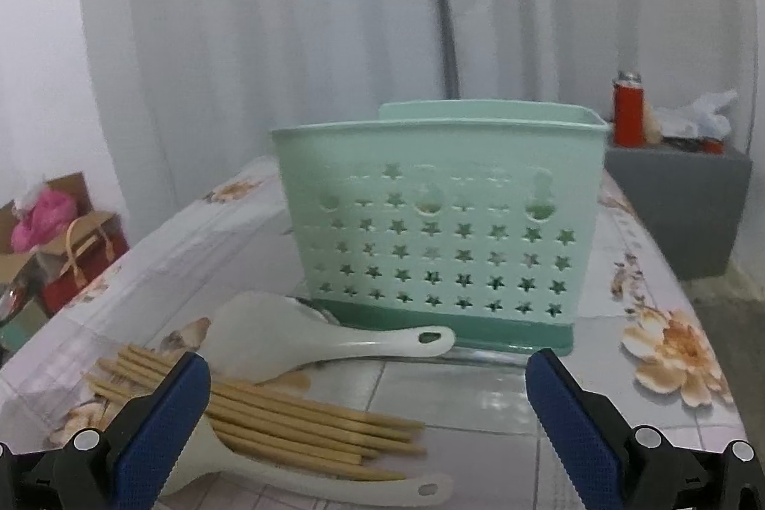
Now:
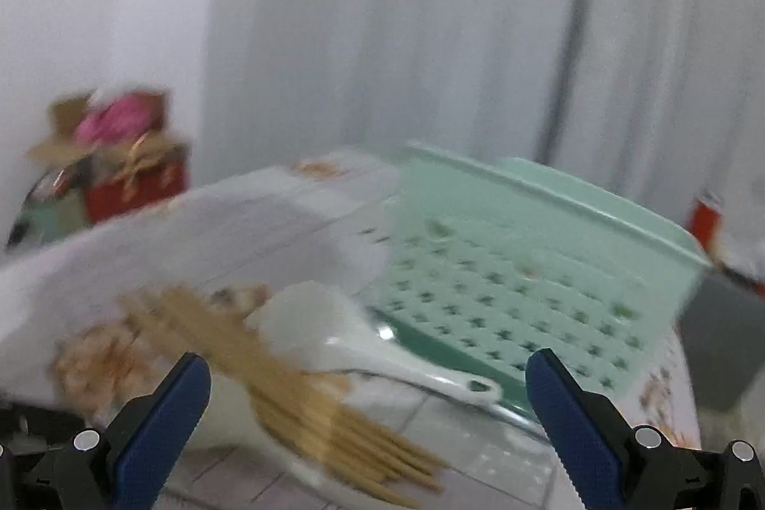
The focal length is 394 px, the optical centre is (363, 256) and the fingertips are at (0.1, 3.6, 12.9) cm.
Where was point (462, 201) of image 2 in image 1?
[340, 164]
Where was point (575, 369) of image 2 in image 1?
[521, 286]
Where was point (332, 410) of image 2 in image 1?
[295, 409]
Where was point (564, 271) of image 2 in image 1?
[465, 192]
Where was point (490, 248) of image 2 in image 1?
[383, 198]
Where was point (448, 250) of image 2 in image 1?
[346, 216]
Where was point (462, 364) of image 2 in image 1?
[406, 321]
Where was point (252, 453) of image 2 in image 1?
[232, 475]
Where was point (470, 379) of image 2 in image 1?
[419, 332]
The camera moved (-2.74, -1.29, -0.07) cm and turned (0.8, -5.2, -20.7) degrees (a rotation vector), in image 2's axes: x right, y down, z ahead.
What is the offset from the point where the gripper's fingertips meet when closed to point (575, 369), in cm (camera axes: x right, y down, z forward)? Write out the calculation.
Same point in image 1: (521, 286)
Lens distortion: too large to triangulate
Estimated depth ~ 16.7 cm
Right of the camera ~ 10.4 cm
Down from the camera ~ 5.5 cm
From the fingertips = (right, down, depth) - fingertips = (10.4, 5.5, 16.7) - (0.1, 3.6, 12.9) = (10.3, 1.9, 3.8) cm
Between the fingers? no
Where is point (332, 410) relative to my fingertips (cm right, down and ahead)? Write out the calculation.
Same point in image 1: (295, 409)
Lens distortion: too large to triangulate
Estimated depth ~ 19.3 cm
Right of the camera ~ -1.6 cm
Down from the camera ~ 8.0 cm
From the fingertips = (right, down, depth) - fingertips = (-1.6, 8.0, 19.3) - (0.1, 3.6, 12.9) = (-1.7, 4.4, 6.4) cm
Between the fingers? no
